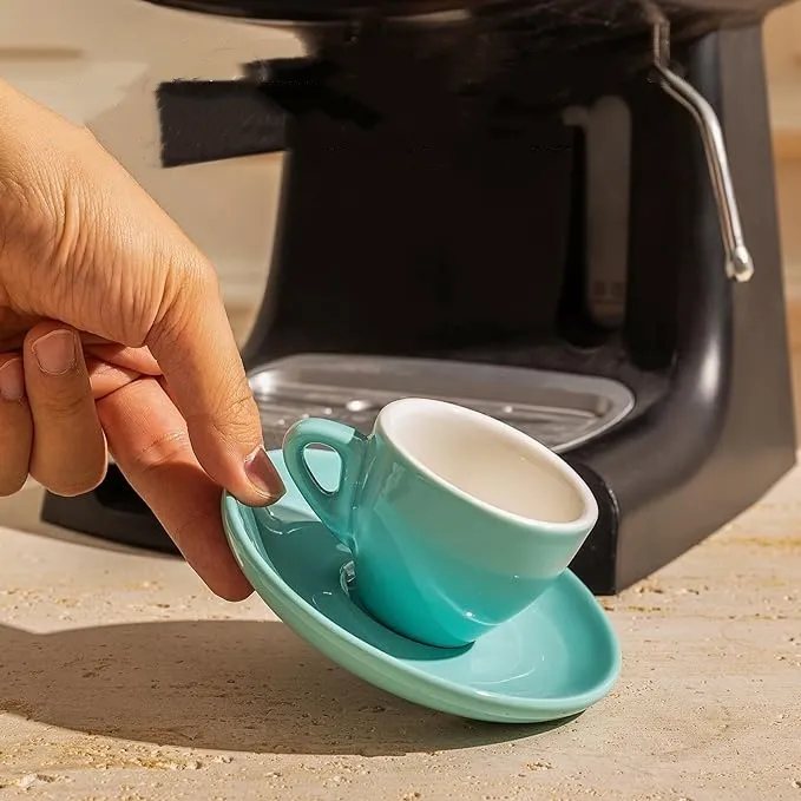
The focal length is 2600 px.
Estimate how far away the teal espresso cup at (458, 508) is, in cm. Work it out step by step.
Opposite edges: (393, 401), (512, 617)
Real size ~ 7.0 cm
Apparent size = sqrt((512 - 393)**2 + (617 - 401)**2) = 247 px
Distance = focal length * real size / apparent size = 2600 * 7.0 / 247 = 73.7 cm
